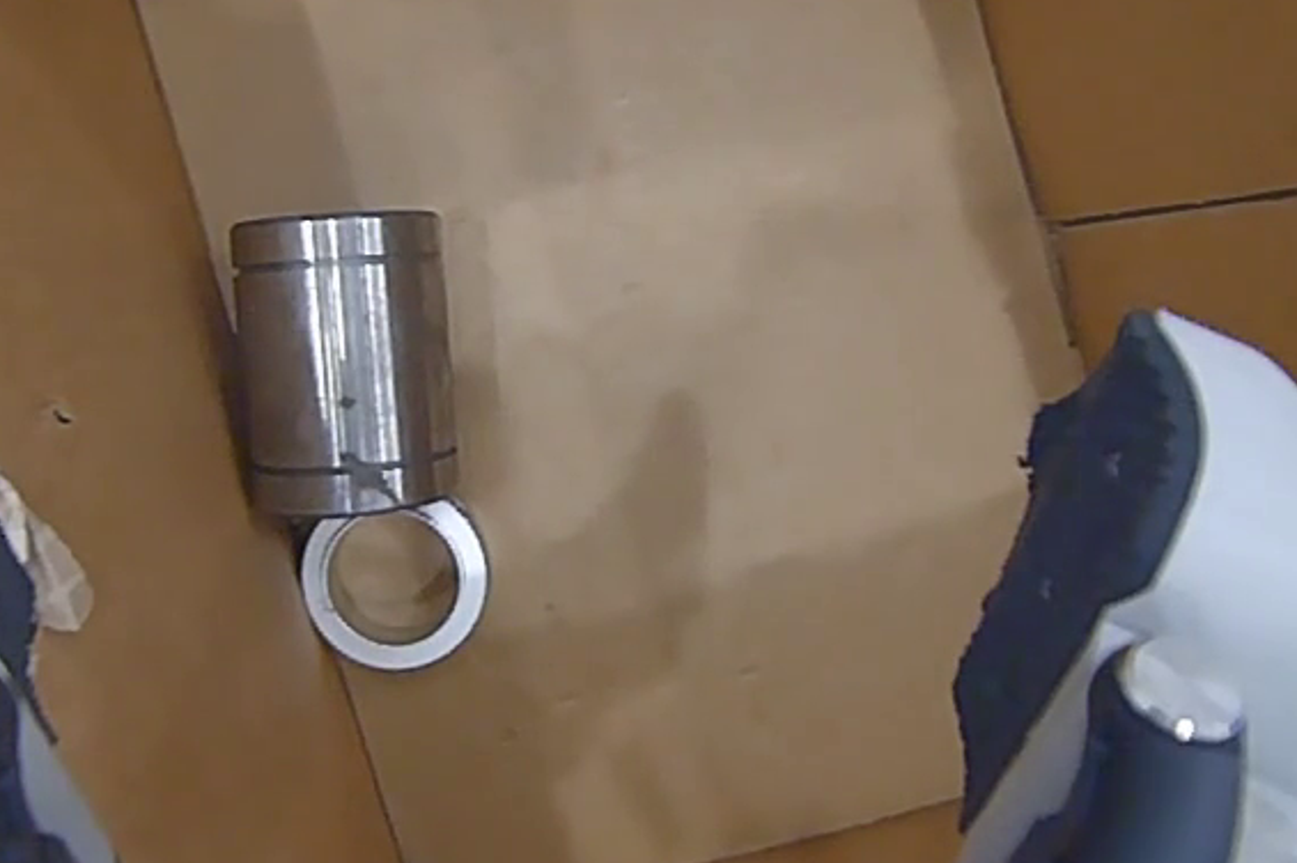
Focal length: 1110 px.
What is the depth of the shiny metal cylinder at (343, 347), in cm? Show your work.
True span ≈ 6.8 cm
Edge pixels: (333, 215), (356, 513)
Span in pixels = sqrt((356 - 333)^2 + (513 - 215)^2) = 299 px
Depth = focal length * true span / span in pixels = 1110 * 6.8 / 299 = 25.2 cm
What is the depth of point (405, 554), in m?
0.300
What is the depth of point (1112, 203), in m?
0.259
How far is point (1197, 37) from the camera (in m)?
0.207
